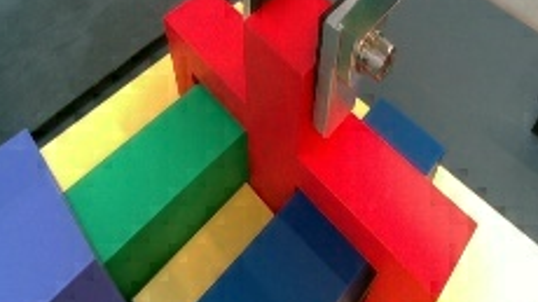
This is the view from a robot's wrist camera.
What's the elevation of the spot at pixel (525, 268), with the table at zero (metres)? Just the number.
0.054
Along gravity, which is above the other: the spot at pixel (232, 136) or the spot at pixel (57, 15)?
spot at pixel (232, 136)
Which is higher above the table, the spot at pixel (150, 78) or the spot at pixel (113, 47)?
spot at pixel (150, 78)
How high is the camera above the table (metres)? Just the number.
0.213
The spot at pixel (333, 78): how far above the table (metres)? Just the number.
0.132
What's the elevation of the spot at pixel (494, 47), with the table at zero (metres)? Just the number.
0.000
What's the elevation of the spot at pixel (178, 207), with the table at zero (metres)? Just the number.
0.073
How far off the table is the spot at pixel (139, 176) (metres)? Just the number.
0.081
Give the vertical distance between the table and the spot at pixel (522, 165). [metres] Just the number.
0.000
